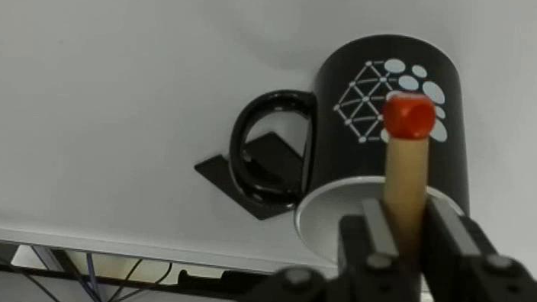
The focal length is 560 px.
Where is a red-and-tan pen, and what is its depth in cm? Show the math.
Position in the image: (408, 110)
Opposite edges: (385, 179), (427, 179)
Apparent size = 427 - 385 = 42 px
Real size ≈ 1.2 cm
Depth = focal length · real size / apparent size = 560 · 1.2 / 42 = 16.0 cm
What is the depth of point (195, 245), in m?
0.49
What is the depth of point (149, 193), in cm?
43.9
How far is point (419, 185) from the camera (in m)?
0.16
